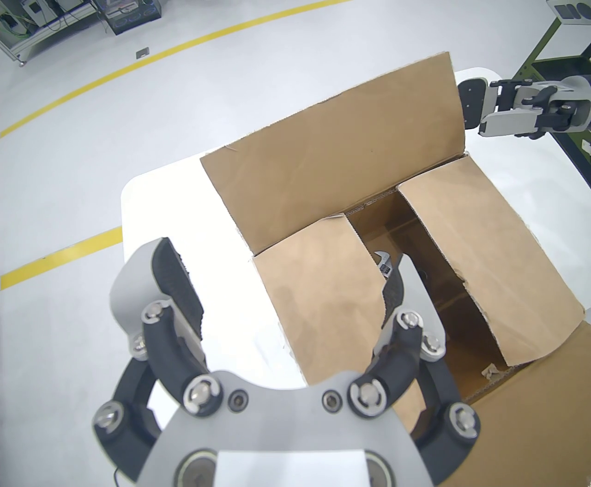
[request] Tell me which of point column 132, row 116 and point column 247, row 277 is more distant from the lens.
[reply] point column 132, row 116
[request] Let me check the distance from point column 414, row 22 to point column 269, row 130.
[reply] approximately 7 ft
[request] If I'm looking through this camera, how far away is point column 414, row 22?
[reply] approximately 5 ft
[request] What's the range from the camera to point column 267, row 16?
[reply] approximately 5 ft
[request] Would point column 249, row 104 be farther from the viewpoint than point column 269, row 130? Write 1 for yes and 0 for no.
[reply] 1
